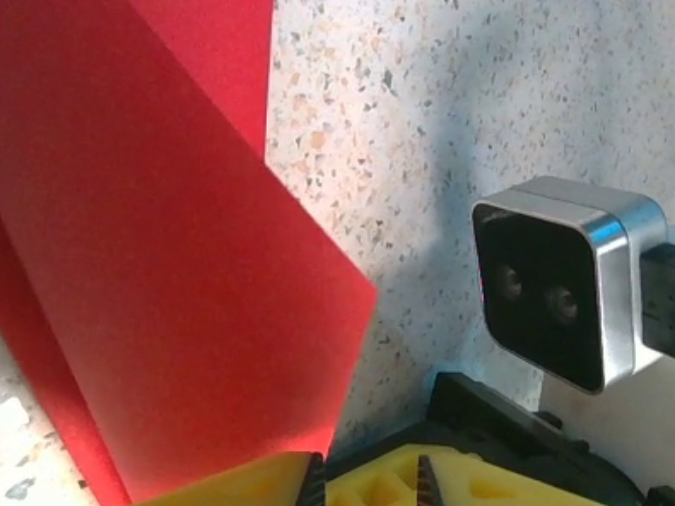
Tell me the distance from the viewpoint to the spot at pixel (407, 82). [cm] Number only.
16.2
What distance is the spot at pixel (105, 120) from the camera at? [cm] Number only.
10.0
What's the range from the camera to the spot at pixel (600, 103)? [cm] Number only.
27.4
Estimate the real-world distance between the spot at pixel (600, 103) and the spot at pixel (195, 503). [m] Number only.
0.252
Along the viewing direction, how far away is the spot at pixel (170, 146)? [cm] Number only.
10.9
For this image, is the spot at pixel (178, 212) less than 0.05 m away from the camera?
nope
